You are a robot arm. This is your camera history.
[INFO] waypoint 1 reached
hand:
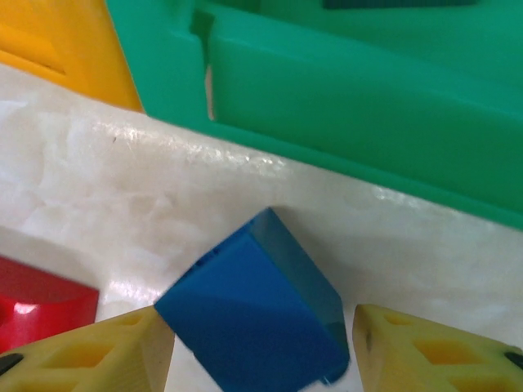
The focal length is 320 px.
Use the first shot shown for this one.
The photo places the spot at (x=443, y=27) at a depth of 0.086 metres.
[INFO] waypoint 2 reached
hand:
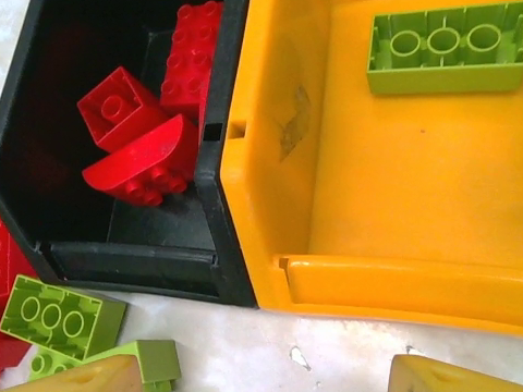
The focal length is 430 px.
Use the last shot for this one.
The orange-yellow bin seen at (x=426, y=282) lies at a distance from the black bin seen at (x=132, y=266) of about 0.125 metres.
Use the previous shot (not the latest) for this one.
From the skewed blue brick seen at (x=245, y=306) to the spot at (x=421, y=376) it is 0.038 metres.
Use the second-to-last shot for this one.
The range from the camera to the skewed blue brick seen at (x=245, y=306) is 0.075 metres.
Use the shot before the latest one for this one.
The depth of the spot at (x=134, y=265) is 0.113 metres.
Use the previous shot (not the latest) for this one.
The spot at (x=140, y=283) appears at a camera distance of 0.114 metres.
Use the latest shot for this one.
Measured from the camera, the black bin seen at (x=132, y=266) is 0.194 metres away.
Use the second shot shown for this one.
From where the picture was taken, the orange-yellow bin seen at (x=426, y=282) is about 0.144 metres away.
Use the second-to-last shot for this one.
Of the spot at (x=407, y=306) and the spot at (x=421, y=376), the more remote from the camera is the spot at (x=407, y=306).
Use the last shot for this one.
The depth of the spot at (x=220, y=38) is 0.162 metres.
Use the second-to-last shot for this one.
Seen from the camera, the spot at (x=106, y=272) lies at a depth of 0.116 metres.
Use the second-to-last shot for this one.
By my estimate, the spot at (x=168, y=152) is 0.104 metres from the camera.
